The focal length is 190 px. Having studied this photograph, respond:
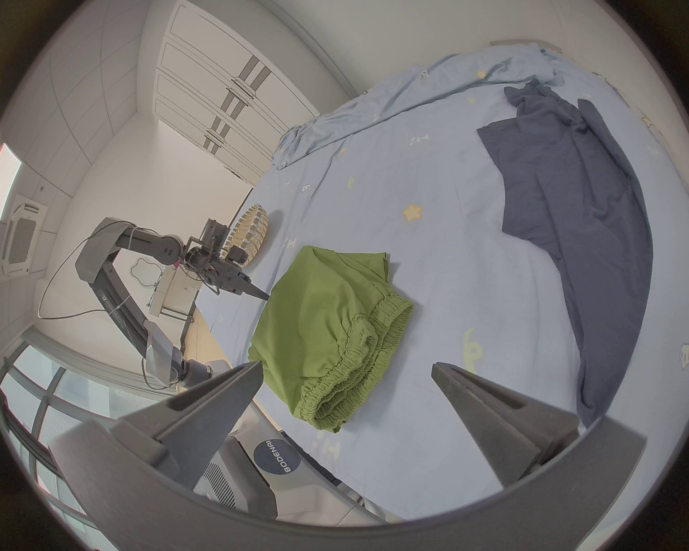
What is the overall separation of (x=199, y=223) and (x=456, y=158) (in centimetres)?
371.2

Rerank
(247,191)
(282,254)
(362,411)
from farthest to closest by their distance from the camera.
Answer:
(247,191) → (282,254) → (362,411)

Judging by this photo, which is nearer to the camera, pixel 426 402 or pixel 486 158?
pixel 426 402

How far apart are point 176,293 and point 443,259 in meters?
4.14

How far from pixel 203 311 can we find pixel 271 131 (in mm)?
1535

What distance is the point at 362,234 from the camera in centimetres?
34.9

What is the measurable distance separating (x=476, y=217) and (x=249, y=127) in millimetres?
1964

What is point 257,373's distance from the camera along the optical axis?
8.5cm

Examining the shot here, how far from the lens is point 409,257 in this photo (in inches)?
10.64

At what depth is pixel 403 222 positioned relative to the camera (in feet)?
1.00

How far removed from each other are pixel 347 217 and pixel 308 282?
18.2 centimetres

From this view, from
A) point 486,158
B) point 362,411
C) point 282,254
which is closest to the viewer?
point 362,411

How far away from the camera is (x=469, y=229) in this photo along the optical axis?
0.23 m

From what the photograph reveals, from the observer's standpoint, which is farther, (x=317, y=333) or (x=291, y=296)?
(x=291, y=296)

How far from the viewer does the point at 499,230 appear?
7.91 inches

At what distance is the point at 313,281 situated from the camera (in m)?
0.29

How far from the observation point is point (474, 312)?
188 millimetres

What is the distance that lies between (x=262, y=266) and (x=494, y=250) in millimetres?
573

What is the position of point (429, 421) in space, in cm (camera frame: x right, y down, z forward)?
(9.6, 16.4, 16.6)

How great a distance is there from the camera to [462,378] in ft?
0.22

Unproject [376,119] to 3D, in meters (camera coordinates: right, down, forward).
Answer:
(0.115, -0.549, 0.527)

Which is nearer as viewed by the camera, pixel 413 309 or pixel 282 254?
pixel 413 309

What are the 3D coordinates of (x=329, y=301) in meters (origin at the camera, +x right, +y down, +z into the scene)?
(-0.021, 0.037, 0.265)
